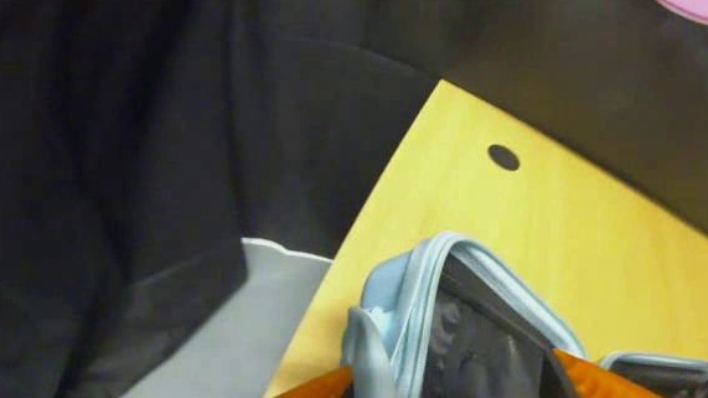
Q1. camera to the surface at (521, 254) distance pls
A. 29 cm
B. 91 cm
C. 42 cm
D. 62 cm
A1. C

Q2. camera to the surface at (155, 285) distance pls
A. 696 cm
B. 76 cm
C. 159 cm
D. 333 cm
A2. B

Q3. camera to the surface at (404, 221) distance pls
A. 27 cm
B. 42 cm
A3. B

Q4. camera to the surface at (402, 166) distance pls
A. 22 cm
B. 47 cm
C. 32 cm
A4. B

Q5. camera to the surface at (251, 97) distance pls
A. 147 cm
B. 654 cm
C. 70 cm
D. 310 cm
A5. C

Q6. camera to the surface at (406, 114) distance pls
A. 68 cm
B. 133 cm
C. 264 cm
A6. A

